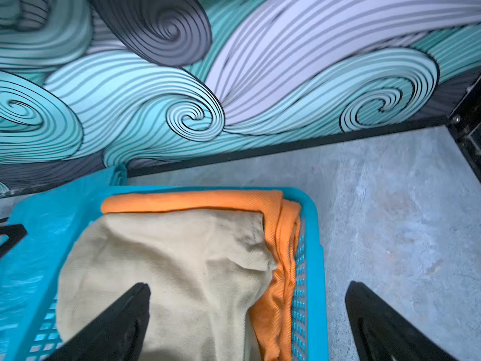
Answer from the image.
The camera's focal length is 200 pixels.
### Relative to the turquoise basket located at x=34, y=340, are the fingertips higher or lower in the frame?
The fingertips are higher in the frame.

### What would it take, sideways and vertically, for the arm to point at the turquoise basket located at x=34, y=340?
The planar move that aligns the end effector with the turquoise basket located at x=34, y=340 is 9.8 inches to the left and 7.2 inches down.

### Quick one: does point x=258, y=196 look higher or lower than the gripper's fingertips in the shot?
Point x=258, y=196 is higher in the shot.

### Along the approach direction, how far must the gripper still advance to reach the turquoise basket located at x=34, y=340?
The forward offset of the turquoise basket located at x=34, y=340 from the gripper's fingertips along the approach axis is 2.8 inches.

